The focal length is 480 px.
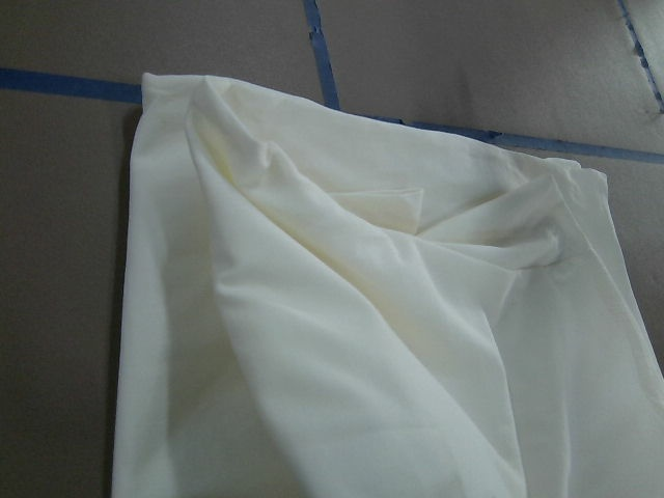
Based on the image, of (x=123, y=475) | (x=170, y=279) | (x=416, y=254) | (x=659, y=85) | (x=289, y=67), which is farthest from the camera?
(x=659, y=85)

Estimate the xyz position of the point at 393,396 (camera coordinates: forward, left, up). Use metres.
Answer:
(0.185, -0.023, -0.056)

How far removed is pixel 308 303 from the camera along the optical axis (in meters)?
0.188

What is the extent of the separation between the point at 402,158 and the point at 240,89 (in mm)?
95

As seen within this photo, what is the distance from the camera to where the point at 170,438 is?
18.0 cm

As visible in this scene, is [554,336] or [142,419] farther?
[554,336]

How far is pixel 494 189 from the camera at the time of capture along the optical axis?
11.77 inches

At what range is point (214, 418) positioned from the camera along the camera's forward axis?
187 millimetres

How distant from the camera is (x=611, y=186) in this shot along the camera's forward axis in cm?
39.2

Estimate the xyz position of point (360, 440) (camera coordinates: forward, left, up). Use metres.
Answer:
(0.174, -0.010, -0.068)

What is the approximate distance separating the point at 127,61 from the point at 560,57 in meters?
0.366

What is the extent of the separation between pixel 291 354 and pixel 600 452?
0.707 feet

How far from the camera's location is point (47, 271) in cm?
18.2

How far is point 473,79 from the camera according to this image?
349 mm

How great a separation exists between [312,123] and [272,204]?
6.2 cm

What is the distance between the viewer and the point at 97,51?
0.219 meters

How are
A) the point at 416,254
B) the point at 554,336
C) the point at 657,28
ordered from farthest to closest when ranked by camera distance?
the point at 657,28, the point at 554,336, the point at 416,254

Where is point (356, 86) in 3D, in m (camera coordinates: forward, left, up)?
(0.290, -0.014, 0.099)

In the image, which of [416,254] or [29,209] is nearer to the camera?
[29,209]

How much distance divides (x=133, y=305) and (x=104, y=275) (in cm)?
1.7

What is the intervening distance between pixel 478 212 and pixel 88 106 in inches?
8.34

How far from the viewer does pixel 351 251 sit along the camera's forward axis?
0.711ft

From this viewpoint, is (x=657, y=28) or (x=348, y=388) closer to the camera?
(x=348, y=388)
